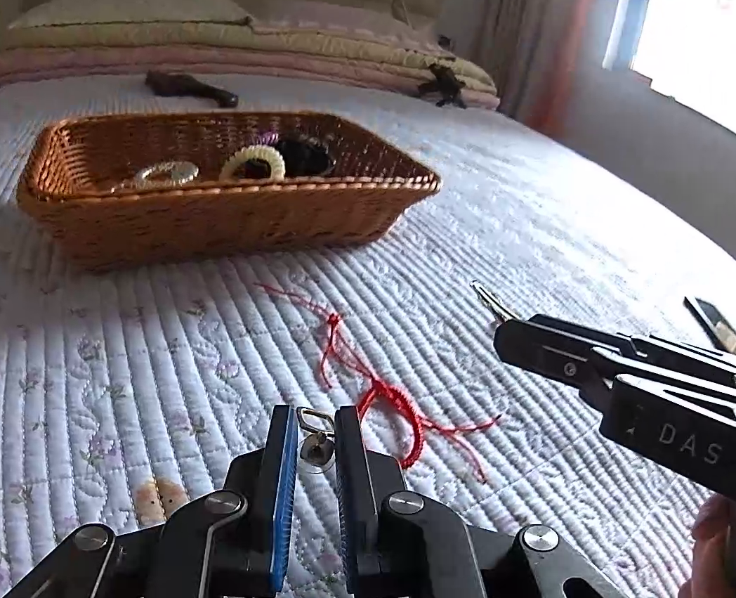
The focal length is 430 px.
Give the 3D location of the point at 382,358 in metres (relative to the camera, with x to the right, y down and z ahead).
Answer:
(0.008, 0.032, 0.234)

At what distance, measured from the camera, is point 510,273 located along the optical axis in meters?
0.360

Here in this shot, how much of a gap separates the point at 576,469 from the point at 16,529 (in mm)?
256

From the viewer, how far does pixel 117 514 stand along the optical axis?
124 millimetres

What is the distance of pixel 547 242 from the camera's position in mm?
450

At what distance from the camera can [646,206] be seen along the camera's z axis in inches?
36.77

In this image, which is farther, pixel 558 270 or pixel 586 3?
pixel 586 3

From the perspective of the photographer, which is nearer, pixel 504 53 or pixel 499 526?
pixel 499 526

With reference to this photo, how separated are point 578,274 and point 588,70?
190.3cm

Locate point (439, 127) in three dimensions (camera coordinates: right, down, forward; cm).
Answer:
(16.1, -37.0, 88.6)

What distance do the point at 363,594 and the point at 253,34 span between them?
50.14 inches

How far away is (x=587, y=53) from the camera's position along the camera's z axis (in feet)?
5.499

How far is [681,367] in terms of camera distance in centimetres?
15.2

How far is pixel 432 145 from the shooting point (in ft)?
2.300

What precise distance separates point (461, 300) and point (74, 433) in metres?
0.250

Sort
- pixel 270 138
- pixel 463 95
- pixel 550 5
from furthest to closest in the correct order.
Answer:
pixel 550 5
pixel 463 95
pixel 270 138

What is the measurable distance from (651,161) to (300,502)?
6.641ft

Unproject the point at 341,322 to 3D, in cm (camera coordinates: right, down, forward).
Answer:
(-1.5, 1.3, 24.9)

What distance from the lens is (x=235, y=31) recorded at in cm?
99.0

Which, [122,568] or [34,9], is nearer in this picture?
[122,568]

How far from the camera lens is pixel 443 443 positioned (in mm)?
196

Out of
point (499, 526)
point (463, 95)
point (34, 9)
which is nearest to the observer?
point (499, 526)

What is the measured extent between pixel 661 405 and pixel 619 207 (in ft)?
2.726
